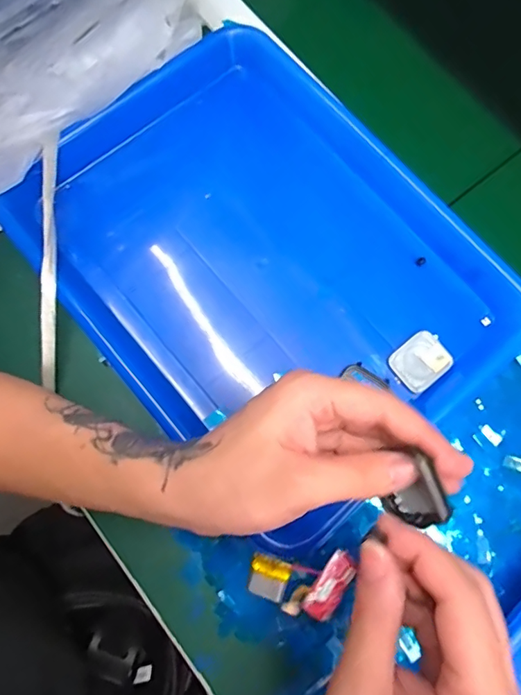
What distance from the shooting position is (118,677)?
13.88 inches

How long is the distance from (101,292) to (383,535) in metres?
0.248

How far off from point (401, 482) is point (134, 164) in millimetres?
309

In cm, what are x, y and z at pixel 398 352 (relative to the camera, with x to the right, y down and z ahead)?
(9.9, 0.4, 32.8)

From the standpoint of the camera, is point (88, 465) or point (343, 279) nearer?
point (88, 465)

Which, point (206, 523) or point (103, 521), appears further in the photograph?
point (103, 521)

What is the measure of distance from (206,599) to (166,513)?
0.114m

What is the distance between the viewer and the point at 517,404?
0.326 meters

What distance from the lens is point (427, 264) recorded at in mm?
345

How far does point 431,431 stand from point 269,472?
0.252ft

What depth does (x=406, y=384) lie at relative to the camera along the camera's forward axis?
1.059 feet

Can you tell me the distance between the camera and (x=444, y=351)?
12.86 inches

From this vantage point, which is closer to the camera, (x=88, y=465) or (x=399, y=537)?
(x=399, y=537)

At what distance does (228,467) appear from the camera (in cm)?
21.3

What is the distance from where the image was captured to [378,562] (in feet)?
0.679

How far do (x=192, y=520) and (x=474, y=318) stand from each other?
0.245 metres

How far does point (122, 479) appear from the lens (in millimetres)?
231

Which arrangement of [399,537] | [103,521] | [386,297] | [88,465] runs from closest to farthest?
1. [399,537]
2. [88,465]
3. [103,521]
4. [386,297]

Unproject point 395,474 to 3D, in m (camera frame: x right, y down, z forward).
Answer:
(0.063, 0.059, 0.216)

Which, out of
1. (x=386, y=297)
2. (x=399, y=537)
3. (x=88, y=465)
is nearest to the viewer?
(x=399, y=537)

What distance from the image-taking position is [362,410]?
219 mm

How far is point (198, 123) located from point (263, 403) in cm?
26.3

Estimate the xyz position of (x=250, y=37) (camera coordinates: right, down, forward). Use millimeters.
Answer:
(-8, -246, 360)
